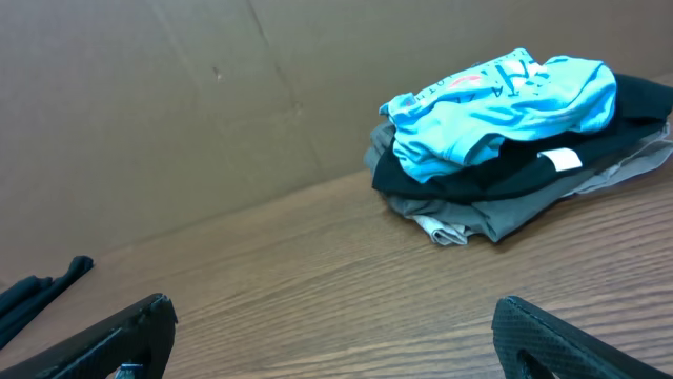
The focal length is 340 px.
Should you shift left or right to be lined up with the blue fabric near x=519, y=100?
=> Right.
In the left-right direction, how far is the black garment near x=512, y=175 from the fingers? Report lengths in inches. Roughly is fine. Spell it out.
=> Right by seven inches.
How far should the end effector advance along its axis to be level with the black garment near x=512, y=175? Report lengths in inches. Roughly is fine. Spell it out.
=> Ten inches.
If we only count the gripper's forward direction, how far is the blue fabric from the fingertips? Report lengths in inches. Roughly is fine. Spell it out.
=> Eleven inches.
